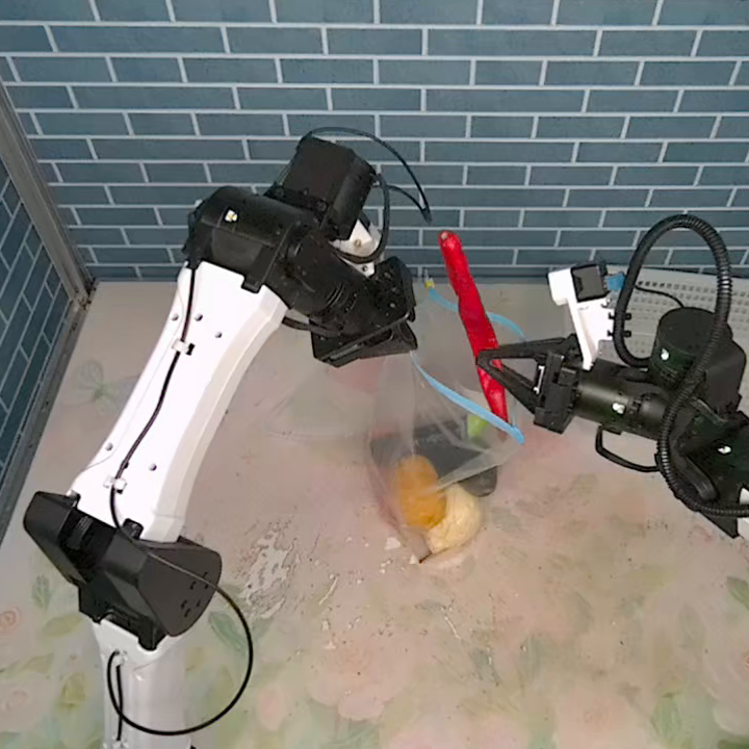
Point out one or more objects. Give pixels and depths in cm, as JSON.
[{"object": "yellow toy fruit", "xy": [418, 496], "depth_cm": 86.2}, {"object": "cream toy bun", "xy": [460, 519], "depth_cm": 90.2}]
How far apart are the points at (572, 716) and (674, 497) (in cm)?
35.9
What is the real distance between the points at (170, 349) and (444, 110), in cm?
65.1
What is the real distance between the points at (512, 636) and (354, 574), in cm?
19.9
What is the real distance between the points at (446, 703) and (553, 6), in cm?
81.3
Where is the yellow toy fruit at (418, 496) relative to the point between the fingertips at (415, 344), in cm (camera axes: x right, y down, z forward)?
0.3, 17.0, 10.7
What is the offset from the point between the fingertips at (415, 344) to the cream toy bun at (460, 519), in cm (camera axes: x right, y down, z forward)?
5.2, 20.5, 14.7
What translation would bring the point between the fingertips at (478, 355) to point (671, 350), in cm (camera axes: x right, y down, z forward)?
13.9, -0.5, -13.8
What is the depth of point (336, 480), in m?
1.011
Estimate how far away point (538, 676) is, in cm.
85.2
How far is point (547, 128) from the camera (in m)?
1.048
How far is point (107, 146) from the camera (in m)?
1.075
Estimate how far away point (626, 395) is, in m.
0.666
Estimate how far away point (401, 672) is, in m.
0.855
